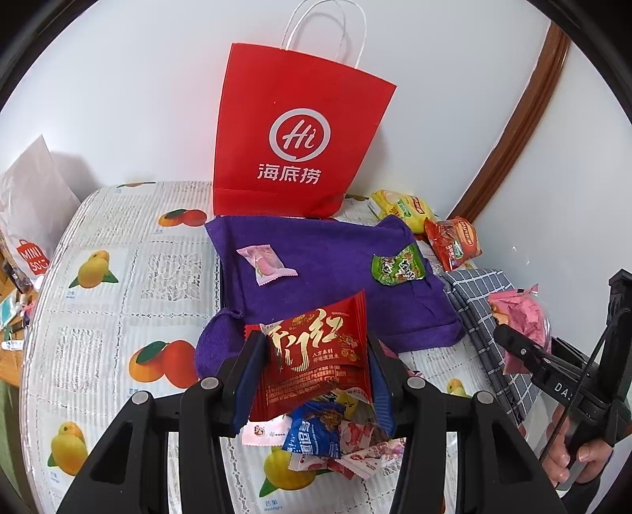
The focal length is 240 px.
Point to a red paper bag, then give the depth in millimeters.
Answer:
[296,146], 305 millimeters

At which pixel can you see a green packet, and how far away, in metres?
(397,265), 0.344 metres

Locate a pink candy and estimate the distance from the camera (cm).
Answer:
(265, 263), 29.3 cm

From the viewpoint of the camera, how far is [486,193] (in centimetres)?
56.7

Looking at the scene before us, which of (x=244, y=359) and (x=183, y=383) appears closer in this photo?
(x=244, y=359)

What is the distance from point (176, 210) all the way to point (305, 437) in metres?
0.377

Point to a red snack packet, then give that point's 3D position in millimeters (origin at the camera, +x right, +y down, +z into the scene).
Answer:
(316, 360), at (2, 38, 104)

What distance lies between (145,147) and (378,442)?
1.855ft

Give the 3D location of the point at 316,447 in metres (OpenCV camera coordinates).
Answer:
(0.004, 0.152, 0.175)

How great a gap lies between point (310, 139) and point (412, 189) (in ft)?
1.267

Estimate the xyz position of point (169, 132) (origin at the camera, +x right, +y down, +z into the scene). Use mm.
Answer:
(-252, -251, 322)

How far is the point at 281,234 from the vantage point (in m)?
0.353

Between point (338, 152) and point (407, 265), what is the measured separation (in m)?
0.197

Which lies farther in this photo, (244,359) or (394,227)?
(394,227)

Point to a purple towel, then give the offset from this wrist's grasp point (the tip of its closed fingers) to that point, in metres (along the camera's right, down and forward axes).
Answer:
[328, 269], offset (0.024, -0.043, 0.225)

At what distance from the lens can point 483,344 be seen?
33.2 cm

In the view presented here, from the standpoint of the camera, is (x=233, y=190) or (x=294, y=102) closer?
(x=294, y=102)

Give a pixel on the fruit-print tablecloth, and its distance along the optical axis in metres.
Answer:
(119, 277), 0.245 metres

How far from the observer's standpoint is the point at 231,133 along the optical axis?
265 mm

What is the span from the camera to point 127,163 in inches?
13.02

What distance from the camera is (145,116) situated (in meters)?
0.277

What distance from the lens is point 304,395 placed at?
0.100 metres

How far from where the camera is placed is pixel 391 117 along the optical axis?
39.9cm
